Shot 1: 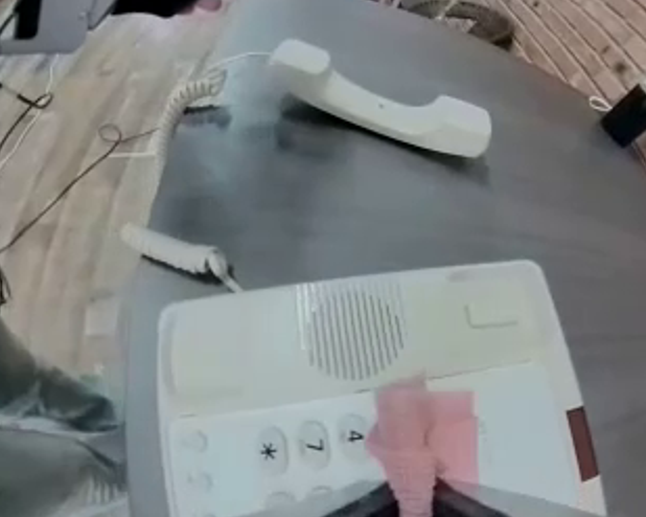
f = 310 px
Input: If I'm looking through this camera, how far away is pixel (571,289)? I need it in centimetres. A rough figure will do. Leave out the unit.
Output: 24
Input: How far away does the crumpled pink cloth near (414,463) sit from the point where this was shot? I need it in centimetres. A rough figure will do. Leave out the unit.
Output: 8
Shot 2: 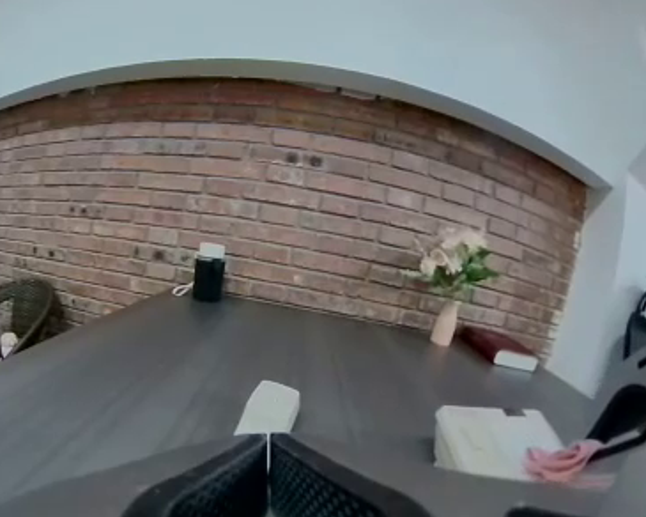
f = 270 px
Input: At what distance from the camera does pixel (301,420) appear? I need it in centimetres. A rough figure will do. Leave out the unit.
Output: 28
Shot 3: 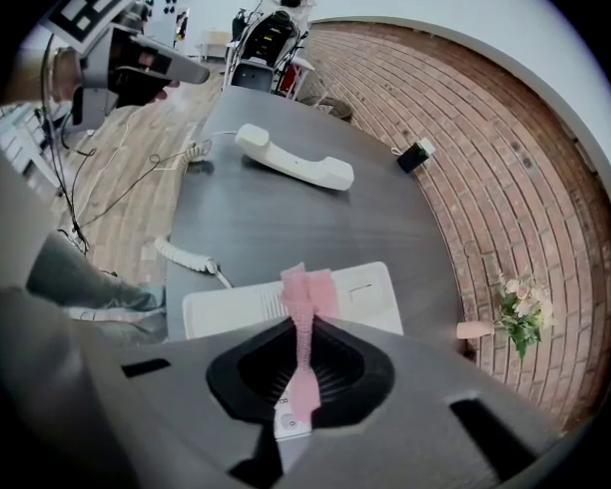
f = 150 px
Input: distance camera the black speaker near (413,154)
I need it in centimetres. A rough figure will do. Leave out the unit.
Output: 47
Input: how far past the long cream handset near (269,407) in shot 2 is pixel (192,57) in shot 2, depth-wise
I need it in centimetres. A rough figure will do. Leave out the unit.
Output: 38
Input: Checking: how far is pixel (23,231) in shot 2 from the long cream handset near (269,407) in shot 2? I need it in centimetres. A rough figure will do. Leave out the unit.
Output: 129
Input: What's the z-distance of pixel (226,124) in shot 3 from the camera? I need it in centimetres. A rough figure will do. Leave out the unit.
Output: 23
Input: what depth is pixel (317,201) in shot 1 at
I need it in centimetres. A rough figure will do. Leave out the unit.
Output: 24
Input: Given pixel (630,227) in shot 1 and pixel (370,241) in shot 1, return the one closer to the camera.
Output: pixel (370,241) in shot 1
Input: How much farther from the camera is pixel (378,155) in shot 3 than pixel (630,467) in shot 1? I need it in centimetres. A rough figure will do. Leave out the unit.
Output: 31
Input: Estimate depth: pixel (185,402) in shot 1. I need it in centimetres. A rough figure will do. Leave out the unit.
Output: 14
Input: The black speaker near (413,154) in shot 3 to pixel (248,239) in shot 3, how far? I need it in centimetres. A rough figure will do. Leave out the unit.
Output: 68
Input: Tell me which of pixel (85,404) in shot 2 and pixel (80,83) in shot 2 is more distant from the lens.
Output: pixel (80,83) in shot 2
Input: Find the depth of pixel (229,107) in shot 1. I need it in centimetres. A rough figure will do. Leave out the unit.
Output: 28
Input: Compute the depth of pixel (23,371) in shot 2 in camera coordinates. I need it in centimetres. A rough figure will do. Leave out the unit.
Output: 18
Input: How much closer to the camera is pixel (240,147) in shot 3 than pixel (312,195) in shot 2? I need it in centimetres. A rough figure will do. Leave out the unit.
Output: 61
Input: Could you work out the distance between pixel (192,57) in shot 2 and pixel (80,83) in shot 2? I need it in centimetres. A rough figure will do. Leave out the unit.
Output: 46
